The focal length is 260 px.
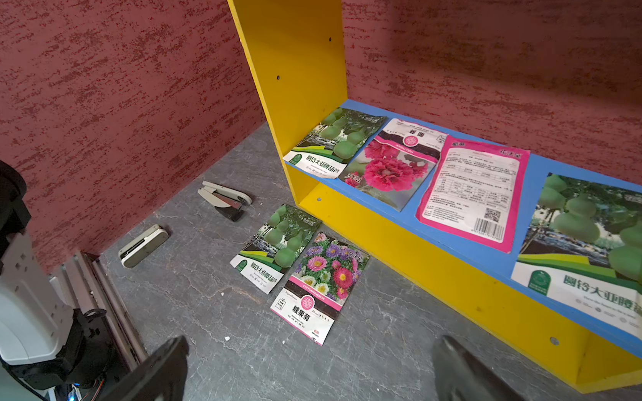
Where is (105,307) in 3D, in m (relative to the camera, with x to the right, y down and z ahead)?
(-0.448, 0.208, 0.503)

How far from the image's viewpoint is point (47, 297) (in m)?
0.294

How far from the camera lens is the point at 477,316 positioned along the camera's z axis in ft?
1.310

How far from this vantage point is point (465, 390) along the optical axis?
0.249 feet

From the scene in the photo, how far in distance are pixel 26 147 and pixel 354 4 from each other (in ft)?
2.369

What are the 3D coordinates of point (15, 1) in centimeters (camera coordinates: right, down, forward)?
(-51.0, -30.9, 40.2)

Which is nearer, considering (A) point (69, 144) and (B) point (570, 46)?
(B) point (570, 46)

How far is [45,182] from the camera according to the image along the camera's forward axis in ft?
1.681

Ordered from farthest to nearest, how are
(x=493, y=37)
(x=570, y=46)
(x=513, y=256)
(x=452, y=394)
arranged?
(x=493, y=37) → (x=570, y=46) → (x=513, y=256) → (x=452, y=394)

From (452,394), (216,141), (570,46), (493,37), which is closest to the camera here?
(452,394)

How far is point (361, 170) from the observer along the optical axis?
1.387 ft

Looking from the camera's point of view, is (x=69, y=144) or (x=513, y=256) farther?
(x=69, y=144)

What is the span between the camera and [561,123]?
478mm

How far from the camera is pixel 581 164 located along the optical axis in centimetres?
49.9

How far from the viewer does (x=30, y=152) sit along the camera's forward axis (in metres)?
0.479

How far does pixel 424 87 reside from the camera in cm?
59.0

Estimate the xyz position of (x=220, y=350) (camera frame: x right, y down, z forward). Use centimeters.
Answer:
(-17.2, 23.8, 42.5)

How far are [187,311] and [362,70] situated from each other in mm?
643

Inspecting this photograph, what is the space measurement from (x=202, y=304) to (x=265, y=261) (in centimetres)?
14.0

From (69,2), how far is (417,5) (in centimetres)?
64.2

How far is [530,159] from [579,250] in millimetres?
138

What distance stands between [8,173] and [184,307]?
0.334 meters

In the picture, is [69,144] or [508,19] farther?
[69,144]
